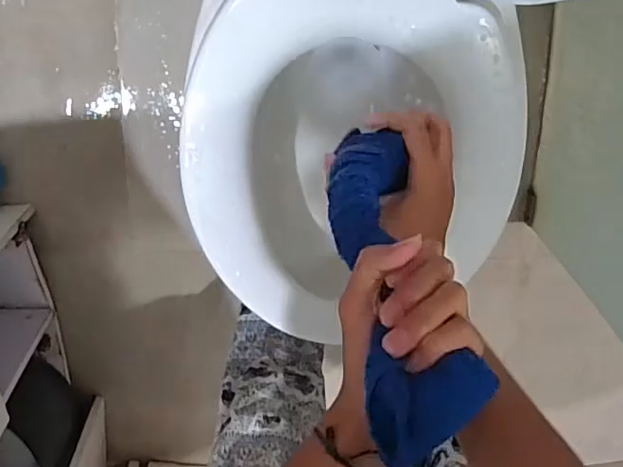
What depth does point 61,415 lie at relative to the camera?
101.2cm

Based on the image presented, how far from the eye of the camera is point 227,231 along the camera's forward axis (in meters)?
0.61

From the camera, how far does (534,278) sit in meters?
1.09

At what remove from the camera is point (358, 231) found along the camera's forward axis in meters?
0.38

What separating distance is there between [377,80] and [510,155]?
219 mm

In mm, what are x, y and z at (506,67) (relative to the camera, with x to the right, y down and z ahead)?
(192, -164, 538)

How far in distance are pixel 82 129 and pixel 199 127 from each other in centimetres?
48.5

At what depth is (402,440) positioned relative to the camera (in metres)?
0.29

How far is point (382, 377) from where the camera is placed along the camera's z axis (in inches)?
12.15

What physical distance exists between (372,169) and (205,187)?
0.752 feet

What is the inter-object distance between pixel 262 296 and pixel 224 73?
245mm

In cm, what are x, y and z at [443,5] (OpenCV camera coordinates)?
(12.3, -21.3, 50.6)

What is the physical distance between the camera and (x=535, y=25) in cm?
89.7

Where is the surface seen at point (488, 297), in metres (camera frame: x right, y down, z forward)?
(0.354, 0.126, 1.130)

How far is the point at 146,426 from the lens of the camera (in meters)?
1.20

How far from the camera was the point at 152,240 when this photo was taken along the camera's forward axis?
1039 millimetres
